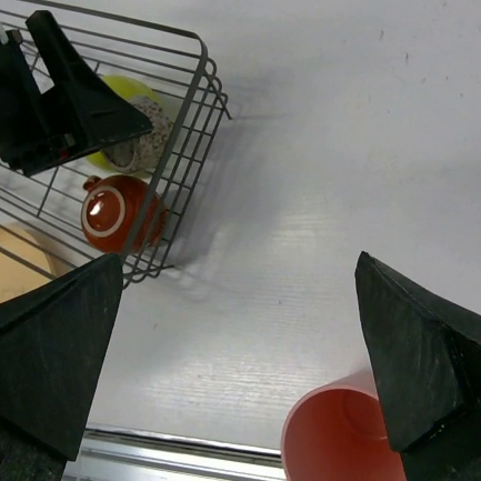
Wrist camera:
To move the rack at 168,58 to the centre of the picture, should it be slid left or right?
Right
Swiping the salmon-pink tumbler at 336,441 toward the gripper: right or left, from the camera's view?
Left
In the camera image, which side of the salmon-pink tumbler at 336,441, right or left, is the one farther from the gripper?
Right
